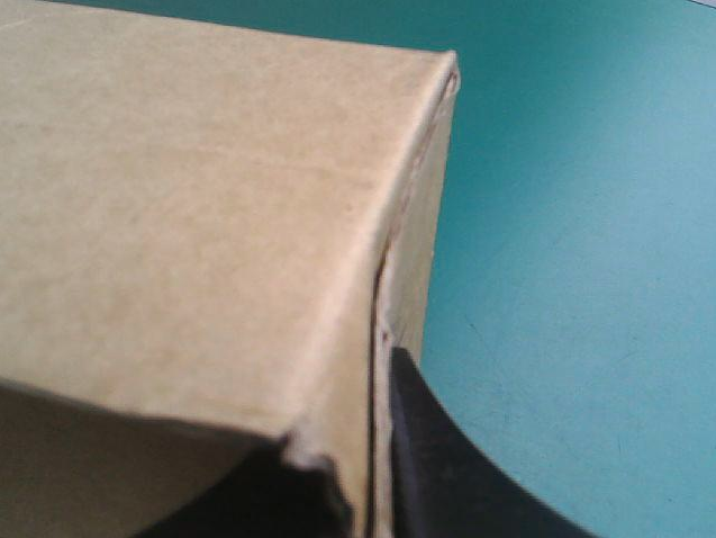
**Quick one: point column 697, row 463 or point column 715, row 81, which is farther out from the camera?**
point column 715, row 81

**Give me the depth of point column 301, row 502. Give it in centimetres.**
6.7

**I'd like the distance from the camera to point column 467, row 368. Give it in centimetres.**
26.8

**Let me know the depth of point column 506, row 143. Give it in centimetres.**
34.7

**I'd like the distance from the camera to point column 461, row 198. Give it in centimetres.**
32.5

